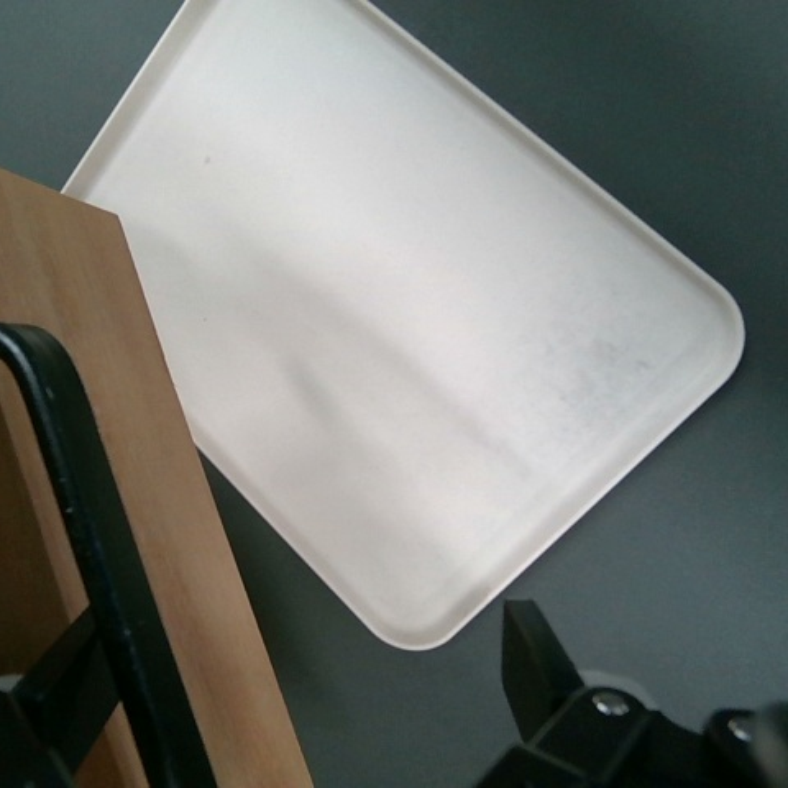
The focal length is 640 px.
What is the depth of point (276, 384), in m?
0.397
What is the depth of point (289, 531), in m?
0.400
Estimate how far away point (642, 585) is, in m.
0.342
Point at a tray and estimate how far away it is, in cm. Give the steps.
Position in the image: (427, 340)
Endpoints: (156, 46), (590, 505)
Span in pixels = √((590 − 156)² + (505 − 46)²) = 632 px
True span ≈ 38.6 cm
Distance from the camera = focal length × true span ÷ span in pixels = 640 × 38.6 ÷ 632 = 39.1 cm
